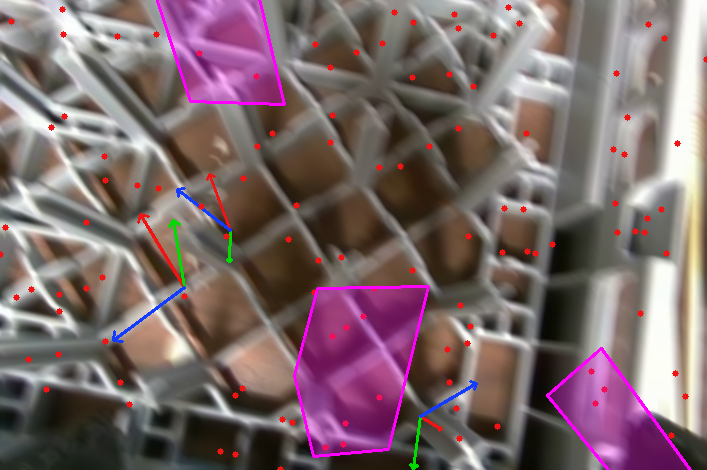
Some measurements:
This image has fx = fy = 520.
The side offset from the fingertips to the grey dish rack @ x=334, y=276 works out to 1.4cm left.
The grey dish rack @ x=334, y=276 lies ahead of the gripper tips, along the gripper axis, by 13.1cm.
